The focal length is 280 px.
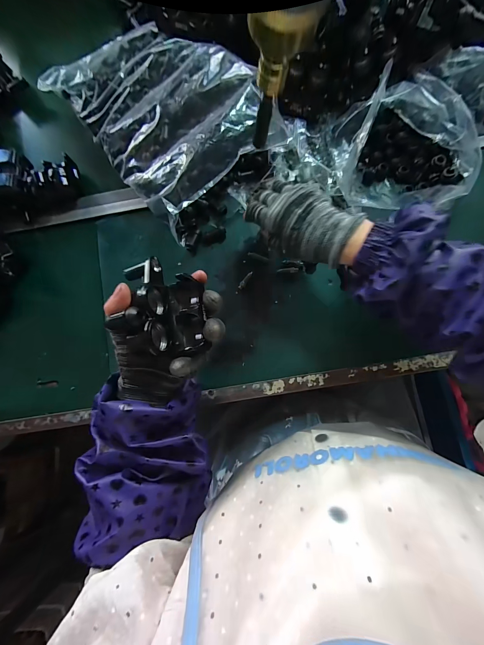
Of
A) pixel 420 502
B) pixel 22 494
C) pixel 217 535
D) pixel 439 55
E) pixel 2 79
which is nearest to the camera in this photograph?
pixel 420 502

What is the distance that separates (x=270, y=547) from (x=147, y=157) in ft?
1.403

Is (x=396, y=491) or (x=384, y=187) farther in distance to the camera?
(x=384, y=187)

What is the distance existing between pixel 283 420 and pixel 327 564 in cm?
22.1

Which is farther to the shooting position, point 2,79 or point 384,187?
point 2,79

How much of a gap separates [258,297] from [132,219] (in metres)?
0.220

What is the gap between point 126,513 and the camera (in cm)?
23.5

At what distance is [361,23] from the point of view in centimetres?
35.7

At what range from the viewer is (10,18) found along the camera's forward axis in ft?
1.859

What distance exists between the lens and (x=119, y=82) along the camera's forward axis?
13.98 inches

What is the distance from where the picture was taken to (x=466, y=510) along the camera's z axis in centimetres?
18.0

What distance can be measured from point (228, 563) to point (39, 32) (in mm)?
965

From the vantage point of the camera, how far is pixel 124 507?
0.237 meters

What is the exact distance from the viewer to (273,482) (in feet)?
0.810

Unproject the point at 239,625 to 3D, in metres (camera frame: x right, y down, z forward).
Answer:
(-0.001, 0.179, 0.163)

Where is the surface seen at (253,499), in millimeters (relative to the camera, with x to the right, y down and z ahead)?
(10, 153, 237)

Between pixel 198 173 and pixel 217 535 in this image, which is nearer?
pixel 217 535

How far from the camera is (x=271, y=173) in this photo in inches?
14.99

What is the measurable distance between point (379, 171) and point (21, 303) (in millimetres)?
597

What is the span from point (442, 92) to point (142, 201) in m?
0.392

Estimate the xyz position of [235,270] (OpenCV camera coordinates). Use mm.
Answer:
(-9, -72, 384)

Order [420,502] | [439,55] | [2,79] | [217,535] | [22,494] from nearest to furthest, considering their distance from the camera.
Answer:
[420,502] → [217,535] → [439,55] → [2,79] → [22,494]

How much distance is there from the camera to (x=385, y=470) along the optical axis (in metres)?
0.217
